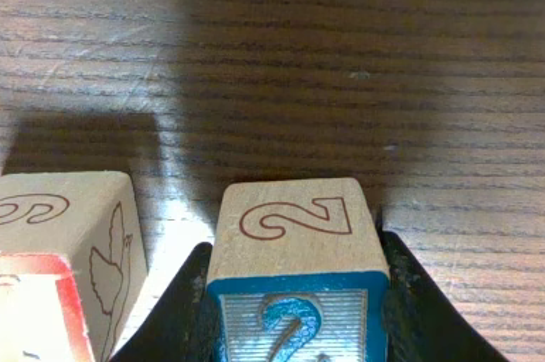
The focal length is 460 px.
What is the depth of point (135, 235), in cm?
10.3
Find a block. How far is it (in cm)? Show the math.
Pixel: (297, 269)
Opposite edges: (208, 274), (388, 274)
Size in the image = 388 - 208 = 180 px
Physical size: about 3.1 cm
Depth = focal length * physical size / size in the image = 460 * 3.1 / 180 = 7.9 cm
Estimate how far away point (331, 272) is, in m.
0.077
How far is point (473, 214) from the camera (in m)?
0.104
